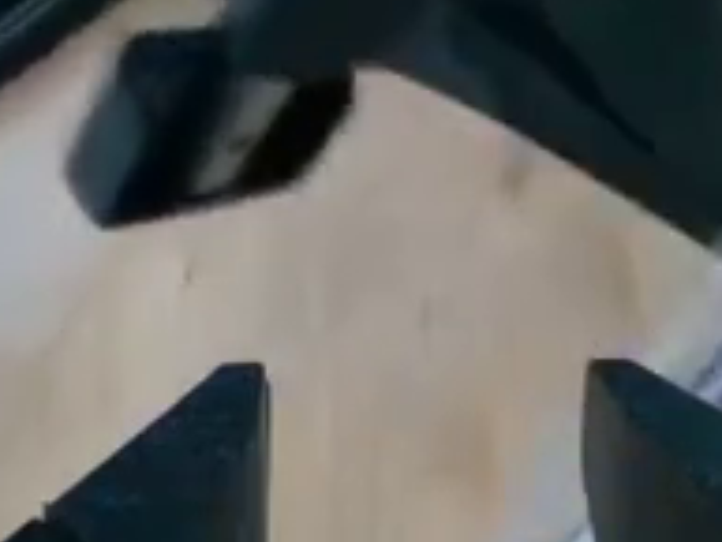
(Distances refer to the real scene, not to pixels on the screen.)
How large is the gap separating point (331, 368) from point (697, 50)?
205 mm

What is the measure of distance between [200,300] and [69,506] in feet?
1.08

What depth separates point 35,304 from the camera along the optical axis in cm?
47.4

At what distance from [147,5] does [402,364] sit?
26.8 cm

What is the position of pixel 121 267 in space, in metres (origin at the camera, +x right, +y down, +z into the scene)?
(-0.089, -0.002, 0.446)

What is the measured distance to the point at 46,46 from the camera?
1.889ft

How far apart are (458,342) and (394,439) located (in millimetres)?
30

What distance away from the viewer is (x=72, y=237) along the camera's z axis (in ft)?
1.57

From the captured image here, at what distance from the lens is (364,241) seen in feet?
1.20

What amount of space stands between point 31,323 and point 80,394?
57 millimetres

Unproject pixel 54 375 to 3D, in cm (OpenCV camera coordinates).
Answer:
(-11.2, 3.8, 43.9)

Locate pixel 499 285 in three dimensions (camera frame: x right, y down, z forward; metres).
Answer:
(0.036, 0.004, 0.323)

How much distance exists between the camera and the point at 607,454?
0.10 metres

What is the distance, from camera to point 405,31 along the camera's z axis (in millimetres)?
174

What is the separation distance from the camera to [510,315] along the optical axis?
0.32m

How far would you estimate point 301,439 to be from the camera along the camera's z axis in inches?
13.52

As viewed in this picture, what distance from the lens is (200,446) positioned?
87 mm
